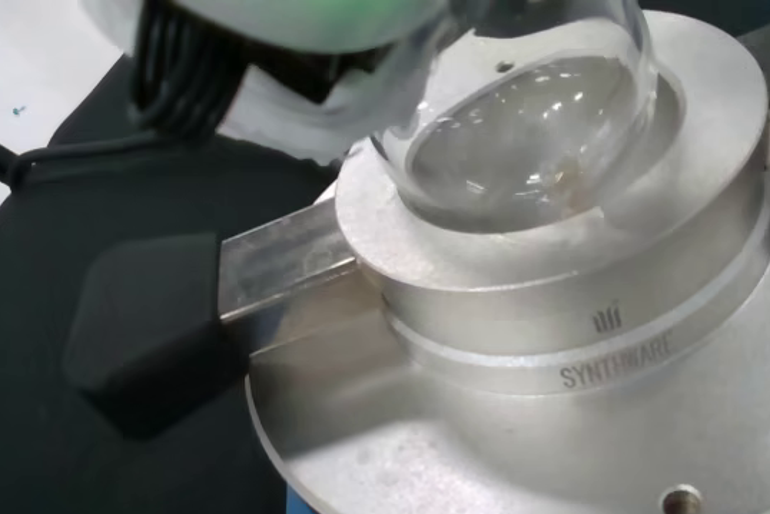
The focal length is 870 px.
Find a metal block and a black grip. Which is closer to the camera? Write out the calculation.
Metal block: pixel (568, 330), depth ≈ 14.3 cm
Black grip: pixel (155, 332), depth ≈ 16.6 cm
Comparison: 14.3 < 16.6
Closer to the camera: metal block
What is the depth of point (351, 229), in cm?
16.1
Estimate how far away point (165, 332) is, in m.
0.17
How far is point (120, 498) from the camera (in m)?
0.30
